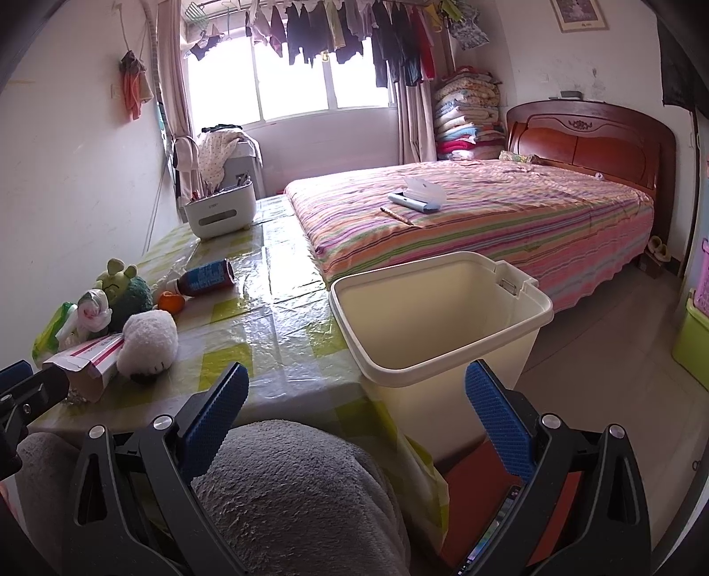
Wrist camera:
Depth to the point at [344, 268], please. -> 0.45 m.
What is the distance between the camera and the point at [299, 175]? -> 2.67 m.
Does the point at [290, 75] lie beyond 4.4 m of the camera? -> No.
